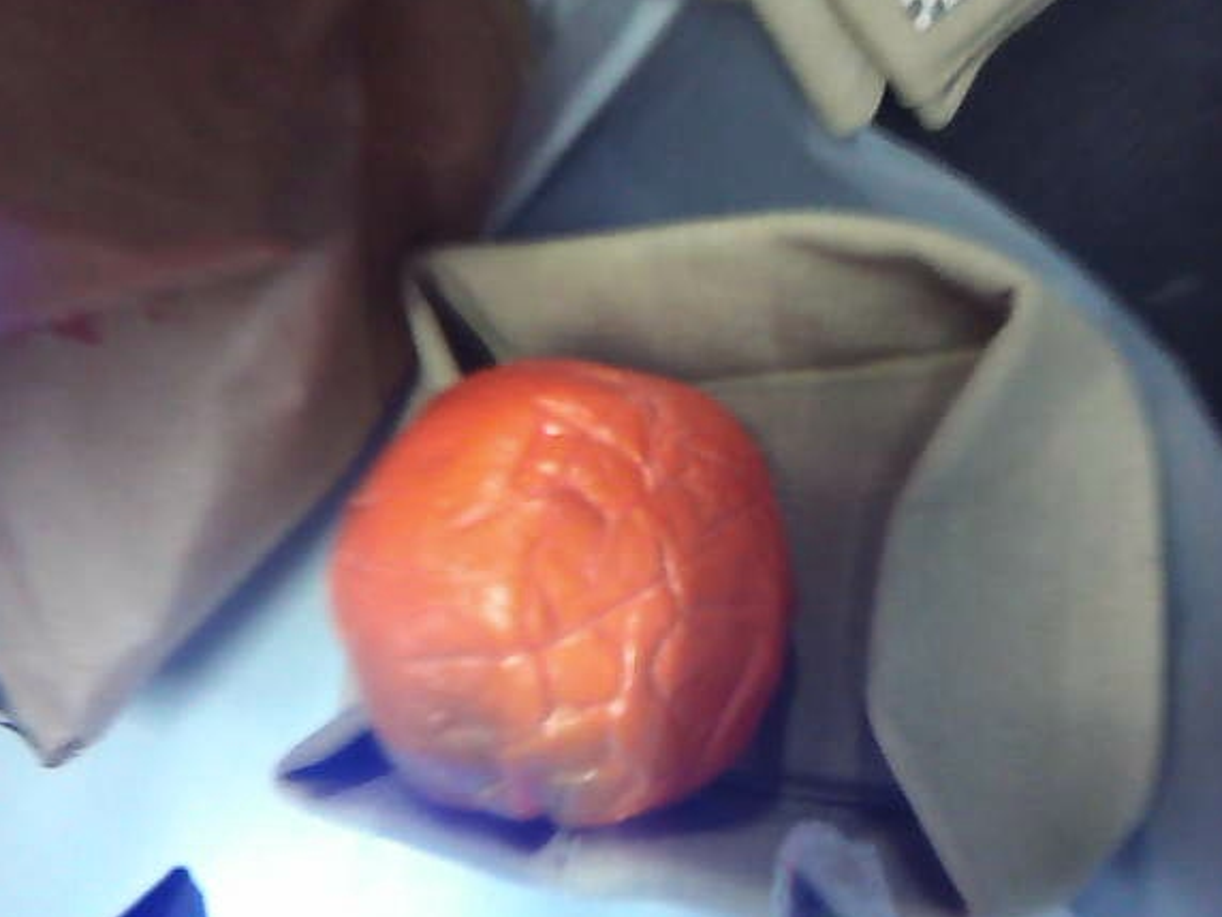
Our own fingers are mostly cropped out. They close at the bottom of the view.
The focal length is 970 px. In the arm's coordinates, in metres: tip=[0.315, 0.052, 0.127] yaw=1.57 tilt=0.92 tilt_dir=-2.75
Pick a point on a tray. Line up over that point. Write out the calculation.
Tray: pixel (1035, 567)
Going straight down, the gripper lands at: (696, 843)
Offset right in the image ≈ 0.049 m
Offset up in the image ≈ 0.042 m
Image right, in the arm's axes = (cos(yaw), sin(yaw)) = (cos(1.57), sin(1.57)) = (0.001, 1.000)
Image up, in the arm's axes = (-sin(yaw), cos(yaw)) = (-1.000, 0.001)
Move = offset right × image right + offset up × image up = 0.049 × (0.001, 1.000) + 0.042 × (-1.000, 0.001) = (-0.042, 0.049) m
New position = tip + move = (0.315, 0.052) + (-0.042, 0.049) = (0.273, 0.101) m
Length of the move = √((-0.042)² + 0.049²) = 0.065 m
Lined up before moving (within 0.02 m)? 0.065 ≥ 0.02, so no
